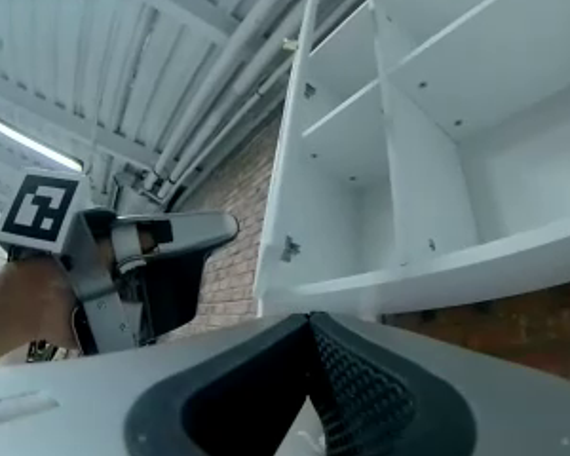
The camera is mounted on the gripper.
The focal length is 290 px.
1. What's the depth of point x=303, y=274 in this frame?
It's roughly 0.557 metres from the lens.
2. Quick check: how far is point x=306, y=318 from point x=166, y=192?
My estimate is 3.150 metres.
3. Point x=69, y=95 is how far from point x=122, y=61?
Best guess: 0.927 metres.
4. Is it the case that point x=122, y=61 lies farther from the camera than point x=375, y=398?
Yes
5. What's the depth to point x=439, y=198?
About 0.379 metres.
